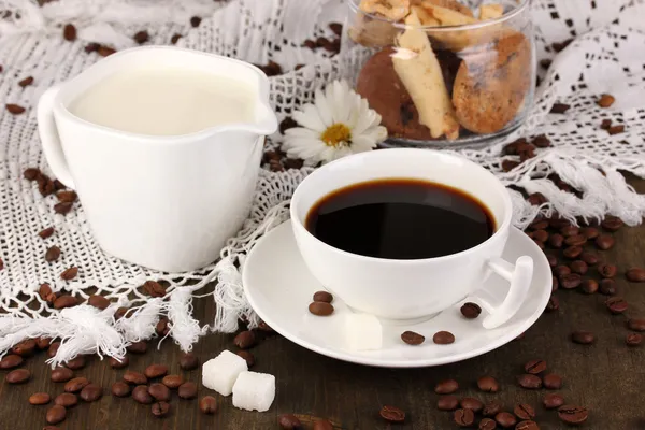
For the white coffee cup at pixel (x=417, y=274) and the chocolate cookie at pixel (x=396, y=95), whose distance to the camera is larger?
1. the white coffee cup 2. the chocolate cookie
2
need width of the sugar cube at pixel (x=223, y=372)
16 mm.
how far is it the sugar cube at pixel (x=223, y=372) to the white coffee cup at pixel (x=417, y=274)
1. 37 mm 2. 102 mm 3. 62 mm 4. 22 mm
2
